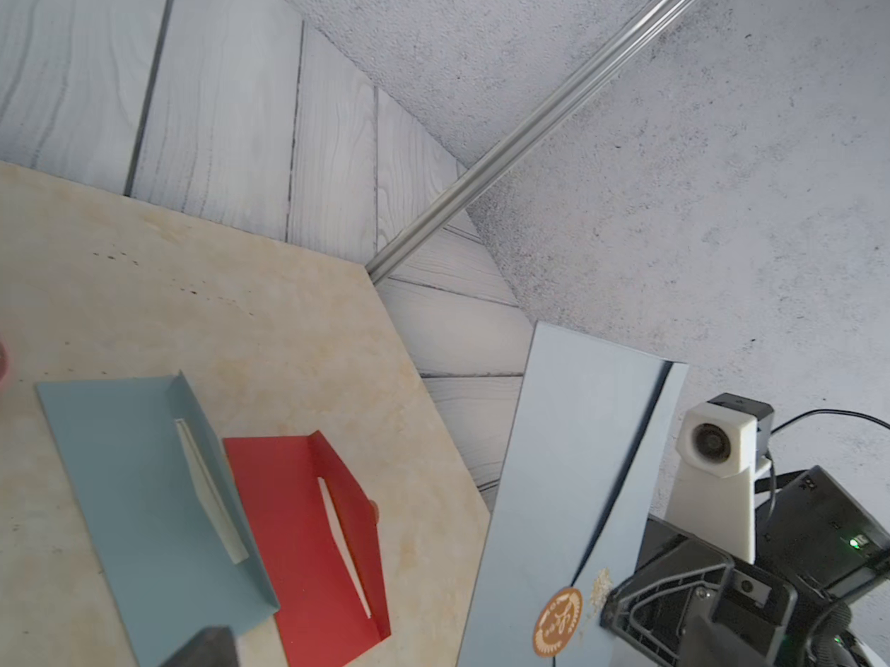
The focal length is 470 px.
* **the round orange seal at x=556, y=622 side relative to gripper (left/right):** right
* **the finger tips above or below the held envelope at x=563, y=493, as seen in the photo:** below
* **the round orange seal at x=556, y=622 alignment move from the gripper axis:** right by 0.044 m and down by 0.084 m
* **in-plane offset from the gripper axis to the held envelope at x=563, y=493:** right by 0.043 m and down by 0.030 m
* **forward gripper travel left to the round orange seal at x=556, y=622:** 0.067 m
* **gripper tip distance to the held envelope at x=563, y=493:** 0.092 m
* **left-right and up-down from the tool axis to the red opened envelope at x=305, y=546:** left by 0.140 m and down by 0.263 m
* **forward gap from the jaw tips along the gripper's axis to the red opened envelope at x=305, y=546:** 0.278 m
